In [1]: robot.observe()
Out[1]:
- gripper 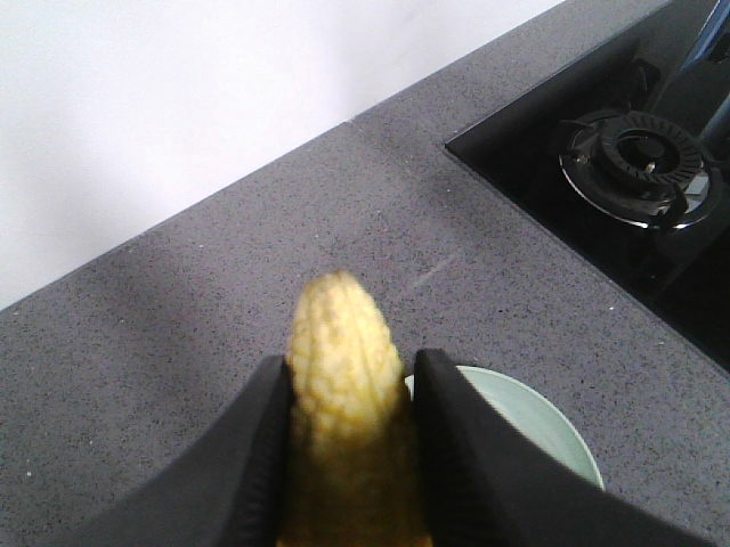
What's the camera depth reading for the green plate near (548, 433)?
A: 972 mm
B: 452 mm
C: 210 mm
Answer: B
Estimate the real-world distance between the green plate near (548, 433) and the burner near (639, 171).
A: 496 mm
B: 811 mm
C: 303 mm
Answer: C
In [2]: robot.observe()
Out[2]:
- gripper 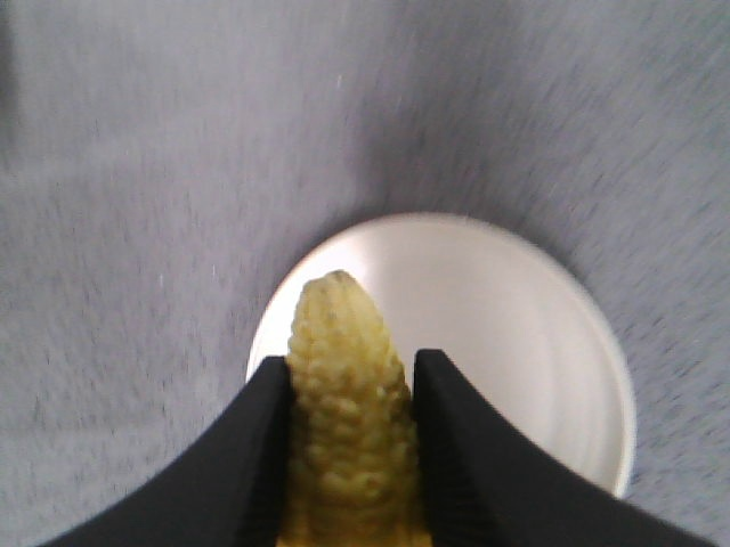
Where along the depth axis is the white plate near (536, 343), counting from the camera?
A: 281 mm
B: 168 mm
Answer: A
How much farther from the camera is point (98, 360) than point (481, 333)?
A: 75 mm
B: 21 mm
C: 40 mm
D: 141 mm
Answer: A
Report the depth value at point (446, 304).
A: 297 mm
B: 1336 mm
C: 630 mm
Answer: A
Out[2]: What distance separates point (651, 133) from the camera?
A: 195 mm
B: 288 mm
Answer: B
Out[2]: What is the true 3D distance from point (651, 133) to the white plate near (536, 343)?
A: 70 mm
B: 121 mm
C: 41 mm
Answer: B
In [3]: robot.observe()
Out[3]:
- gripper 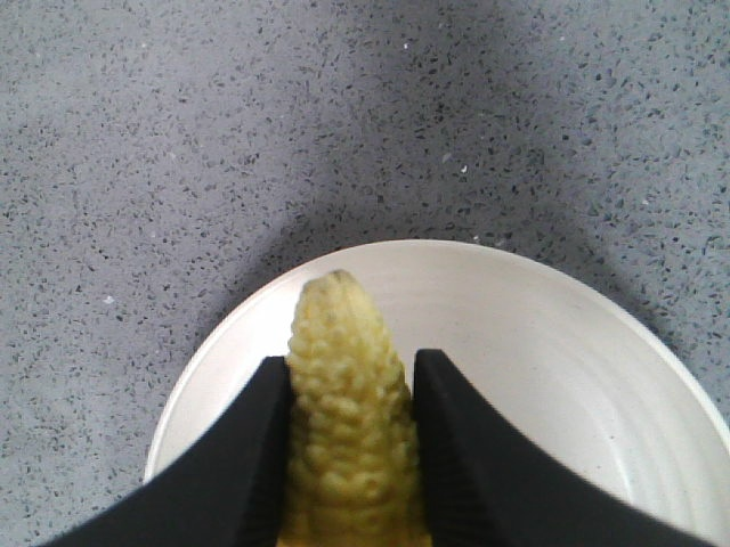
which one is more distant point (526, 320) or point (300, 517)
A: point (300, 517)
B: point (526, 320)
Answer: B
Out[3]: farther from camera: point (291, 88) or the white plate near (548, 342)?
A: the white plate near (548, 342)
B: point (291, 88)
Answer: B
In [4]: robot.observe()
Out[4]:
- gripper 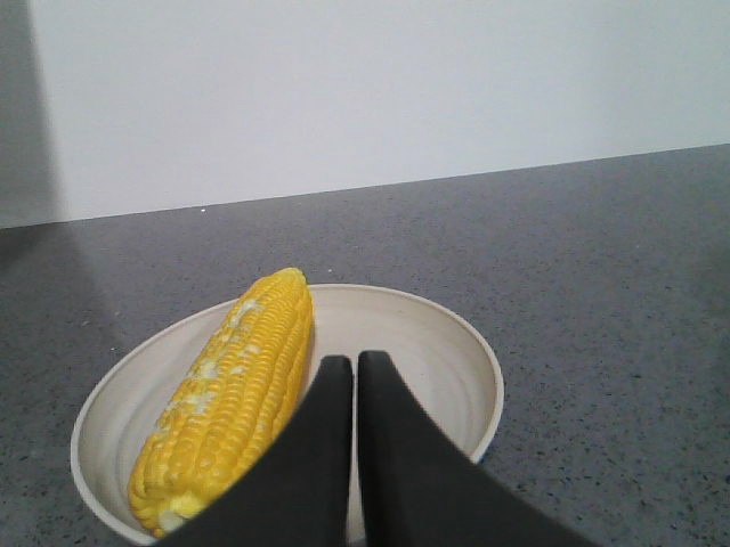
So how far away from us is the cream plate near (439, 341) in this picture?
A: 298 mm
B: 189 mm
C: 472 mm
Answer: A
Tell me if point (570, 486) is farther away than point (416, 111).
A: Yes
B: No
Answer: B
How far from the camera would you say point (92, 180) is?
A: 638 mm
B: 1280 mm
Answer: A
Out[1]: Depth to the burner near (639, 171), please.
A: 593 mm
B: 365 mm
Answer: A
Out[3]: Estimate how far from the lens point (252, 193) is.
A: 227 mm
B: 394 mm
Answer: A
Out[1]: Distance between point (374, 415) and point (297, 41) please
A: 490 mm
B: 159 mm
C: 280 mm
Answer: A
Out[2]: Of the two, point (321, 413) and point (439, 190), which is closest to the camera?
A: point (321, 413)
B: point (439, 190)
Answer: A
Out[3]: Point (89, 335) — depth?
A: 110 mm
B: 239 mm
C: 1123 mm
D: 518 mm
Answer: B
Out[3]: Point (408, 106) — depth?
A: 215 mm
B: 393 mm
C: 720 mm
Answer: A
